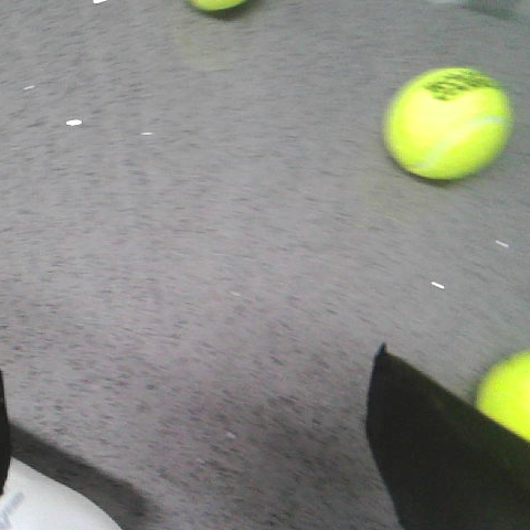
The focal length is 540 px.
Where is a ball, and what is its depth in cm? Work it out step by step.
Location: (447, 126)
Endpoints: (447, 69), (447, 178)
Size in the image = 178 - 69 = 109 px
Physical size ≈ 6.5 cm
Distance from the camera = focal length · physical size / size in the image = 540 · 6.5 / 109 = 32.2 cm
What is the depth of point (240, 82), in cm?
40.0
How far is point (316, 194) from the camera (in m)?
0.359
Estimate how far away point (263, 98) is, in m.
0.393
